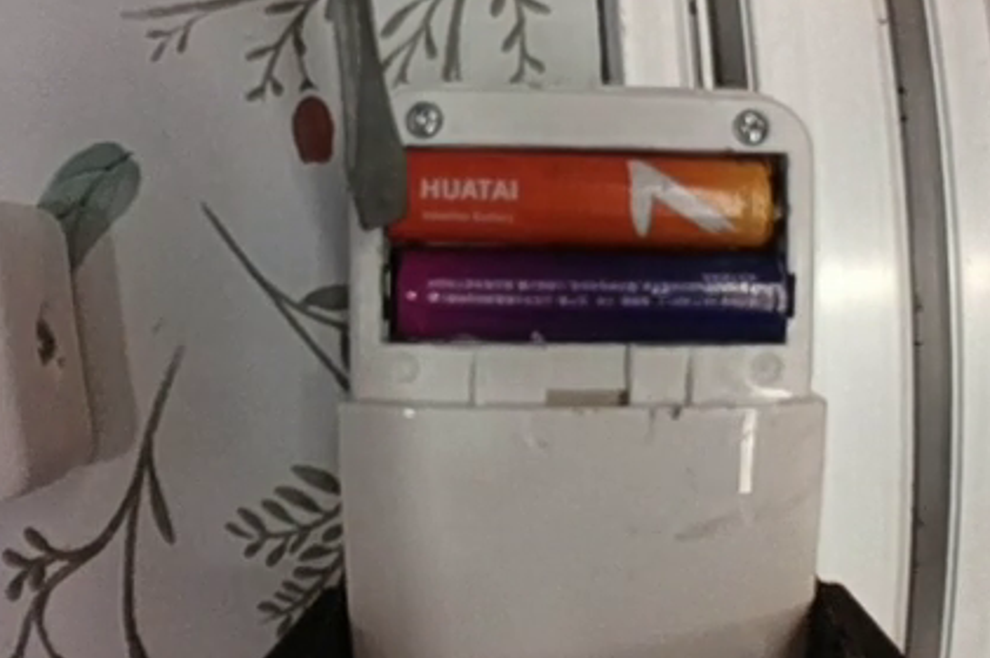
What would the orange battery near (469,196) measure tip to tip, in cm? roughly 4.0 cm
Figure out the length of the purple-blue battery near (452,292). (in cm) roughly 4.3 cm
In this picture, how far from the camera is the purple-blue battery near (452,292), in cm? roughly 8.3 cm
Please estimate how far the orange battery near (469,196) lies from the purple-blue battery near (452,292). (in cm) roughly 1.0 cm
